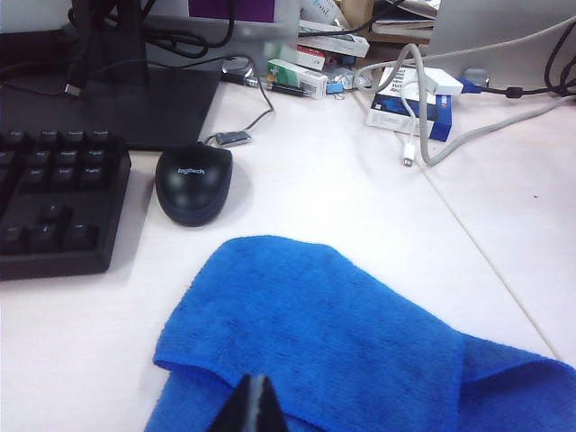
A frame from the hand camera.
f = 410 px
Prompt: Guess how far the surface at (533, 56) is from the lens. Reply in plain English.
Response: About 64.1 centimetres.

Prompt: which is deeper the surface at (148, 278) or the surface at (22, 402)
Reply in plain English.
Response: Farther: the surface at (148, 278)

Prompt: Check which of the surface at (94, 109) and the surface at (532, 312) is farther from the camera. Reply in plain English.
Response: The farther one is the surface at (94, 109).

